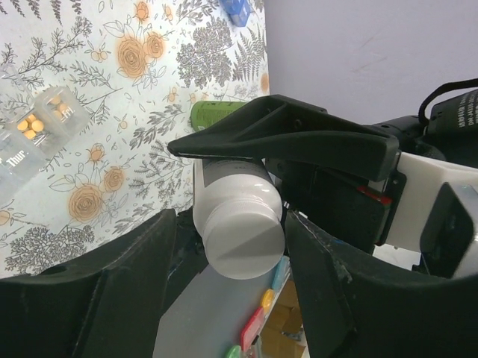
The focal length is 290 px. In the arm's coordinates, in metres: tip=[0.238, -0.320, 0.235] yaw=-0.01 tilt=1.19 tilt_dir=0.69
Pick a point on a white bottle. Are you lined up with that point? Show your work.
White bottle: at (237, 203)
Spot straight below the gripper: (230, 217)
Gap right in the image ≈ -0.006 m, ignoring height (the point only appears right of the landing spot because of the viewpoint)
Gap up in the image ≈ 0.010 m
Image right, in the arm's axes = (cos(yaw), sin(yaw)) = (cos(-0.01), sin(-0.01)) = (1.000, -0.010)
Image up, in the arm's axes = (-sin(yaw), cos(yaw)) = (0.010, 1.000)
Move = gap right × image right + gap up × image up = -0.006 × (1.000, -0.010) + 0.010 × (0.010, 1.000) = (-0.006, 0.010) m
New position = tip + move = (0.238, -0.320) + (-0.006, 0.010) = (0.232, -0.310) m
Length of the move = √((-0.006)² + 0.010²) = 0.012 m
Lined up (within 0.02 m)? 0.012 < 0.02, so yes
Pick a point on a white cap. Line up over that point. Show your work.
White cap: at (243, 236)
Spot straight below the gripper: (230, 217)
Gap right in the image ≈ -0.009 m, ignoring height (the point only appears right of the landing spot because of the viewpoint)
Gap up in the image ≈ -0.005 m
Image right, in the arm's axes = (cos(yaw), sin(yaw)) = (cos(-0.01), sin(-0.01)) = (1.000, -0.010)
Image up, in the arm's axes = (-sin(yaw), cos(yaw)) = (0.010, 1.000)
Move = gap right × image right + gap up × image up = -0.009 × (1.000, -0.010) + (-0.005) × (0.010, 1.000) = (-0.009, -0.005) m
New position = tip + move = (0.238, -0.320) + (-0.009, -0.005) = (0.229, -0.325) m
Length of the move = √((-0.009)² + (-0.005)²) = 0.010 m
Lined up before moving (within 0.02 m)? 0.010 < 0.02, so yes
